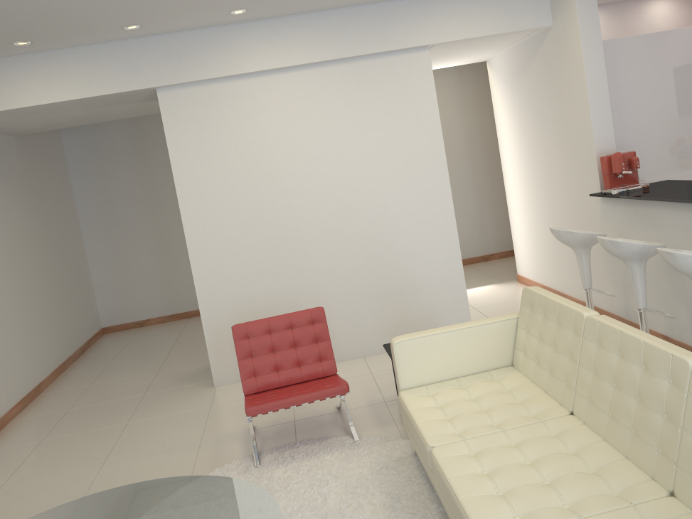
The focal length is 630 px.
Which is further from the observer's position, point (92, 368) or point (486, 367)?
point (92, 368)

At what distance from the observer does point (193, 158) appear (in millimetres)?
5593

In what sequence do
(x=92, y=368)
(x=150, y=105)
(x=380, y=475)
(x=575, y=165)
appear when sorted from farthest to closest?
(x=92, y=368), (x=150, y=105), (x=575, y=165), (x=380, y=475)

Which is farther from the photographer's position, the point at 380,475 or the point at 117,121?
the point at 117,121

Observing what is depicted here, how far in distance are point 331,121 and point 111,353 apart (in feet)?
14.1

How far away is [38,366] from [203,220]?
271 centimetres

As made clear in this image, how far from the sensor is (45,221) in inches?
299

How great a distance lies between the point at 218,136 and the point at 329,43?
4.24 ft

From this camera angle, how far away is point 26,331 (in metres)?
6.61

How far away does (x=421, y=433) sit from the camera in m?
3.23

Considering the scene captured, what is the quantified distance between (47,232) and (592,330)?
21.9ft

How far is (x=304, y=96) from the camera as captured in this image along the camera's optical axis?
5.62 meters

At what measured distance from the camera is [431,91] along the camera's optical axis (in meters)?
5.75

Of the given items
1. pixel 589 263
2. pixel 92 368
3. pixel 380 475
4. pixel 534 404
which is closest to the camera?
pixel 534 404

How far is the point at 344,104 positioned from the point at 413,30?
91 cm

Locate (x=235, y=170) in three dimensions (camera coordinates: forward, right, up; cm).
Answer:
(565, -100, 81)

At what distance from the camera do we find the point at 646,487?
95.6 inches

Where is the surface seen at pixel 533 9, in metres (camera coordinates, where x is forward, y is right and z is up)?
(5.66, 1.72, 2.30)

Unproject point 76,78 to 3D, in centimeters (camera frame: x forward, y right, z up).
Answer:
(531, -231, 155)

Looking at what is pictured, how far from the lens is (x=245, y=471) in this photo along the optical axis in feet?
13.5

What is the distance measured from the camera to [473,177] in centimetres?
942

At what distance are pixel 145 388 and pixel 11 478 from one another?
5.47 ft

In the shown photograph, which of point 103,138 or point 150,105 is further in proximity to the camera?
point 103,138
